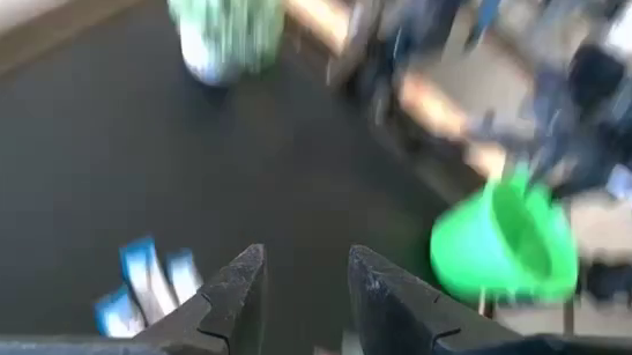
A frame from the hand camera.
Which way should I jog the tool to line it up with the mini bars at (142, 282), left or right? Left.
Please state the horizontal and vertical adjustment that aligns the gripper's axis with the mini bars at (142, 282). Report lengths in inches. Left 5.8 inches, then down 6.0 inches.
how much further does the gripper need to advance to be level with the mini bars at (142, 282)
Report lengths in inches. 9.0 inches.
